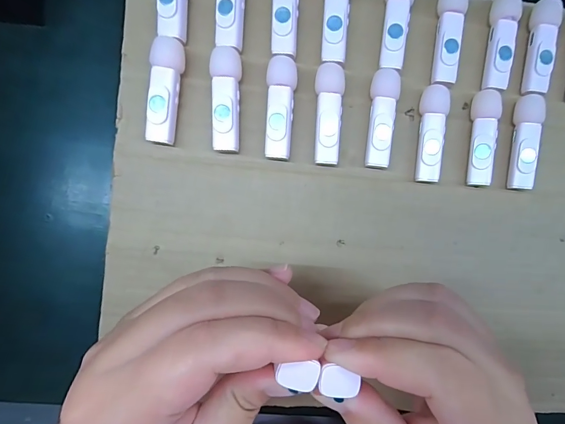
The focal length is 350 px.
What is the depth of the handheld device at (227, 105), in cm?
22.6
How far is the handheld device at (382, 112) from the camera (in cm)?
23.7
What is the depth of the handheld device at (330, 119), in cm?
23.3
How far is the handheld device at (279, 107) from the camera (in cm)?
23.0
